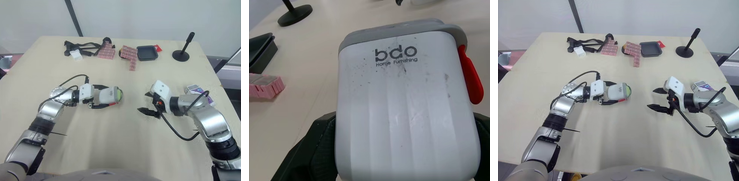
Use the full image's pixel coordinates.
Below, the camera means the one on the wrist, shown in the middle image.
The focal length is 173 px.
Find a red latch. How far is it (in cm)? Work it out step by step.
Pixel: (470, 79)
Edges: (464, 45), (478, 103)
Apparent span = √((478 − 464)² + (103 − 45)²) = 60 px
Real span ≈ 3.2 cm
Depth = focal length × real span / apparent span = 173 × 3.2 / 60 = 9.2 cm
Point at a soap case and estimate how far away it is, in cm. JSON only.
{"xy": [405, 123], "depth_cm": 6.7}
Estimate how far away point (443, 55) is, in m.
0.08
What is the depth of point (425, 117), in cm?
6.7
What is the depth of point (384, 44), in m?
0.08
